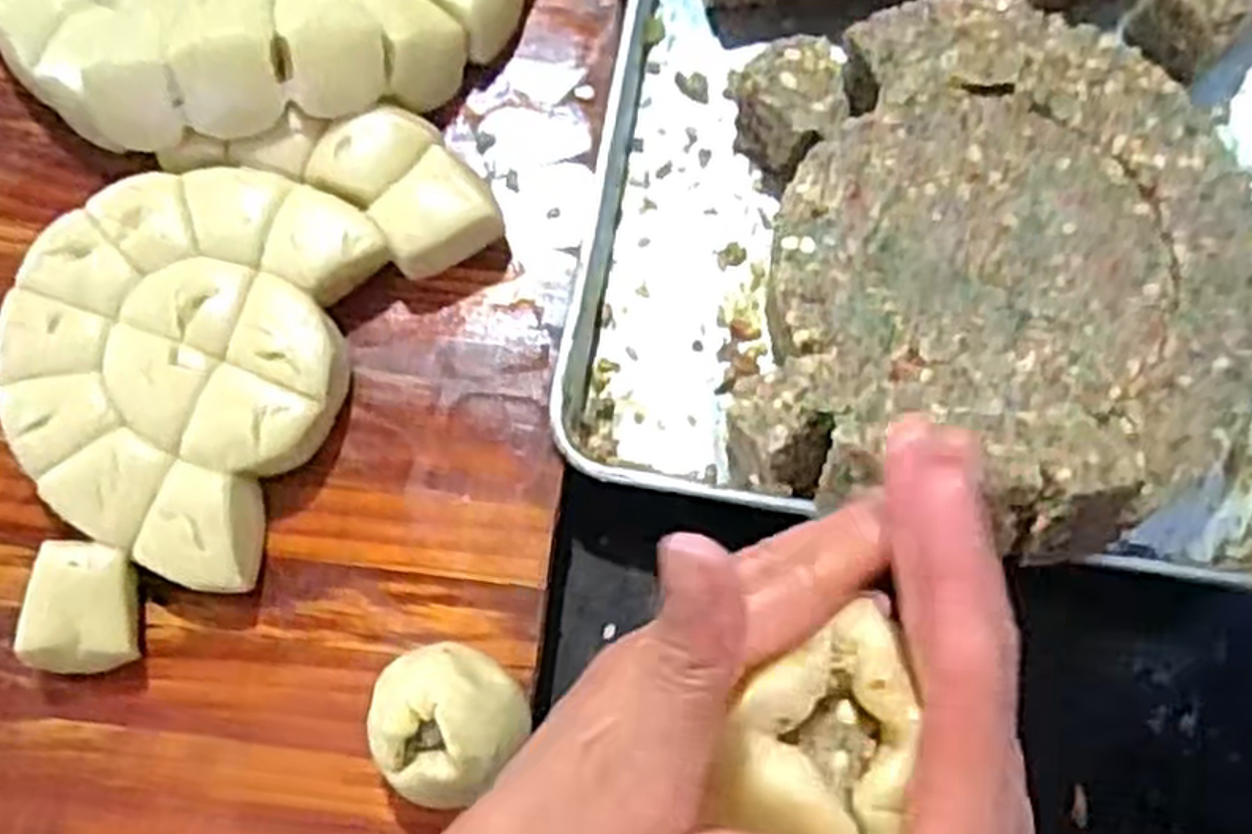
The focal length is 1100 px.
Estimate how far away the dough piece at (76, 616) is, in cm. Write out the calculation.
Opposite edges: (76, 540), (76, 676)
True span ≈ 6.7 cm
Span in the image = 676 - 540 = 136 px
Distance = focal length × true span / span in the image = 1100 × 6.7 / 136 = 54.2 cm
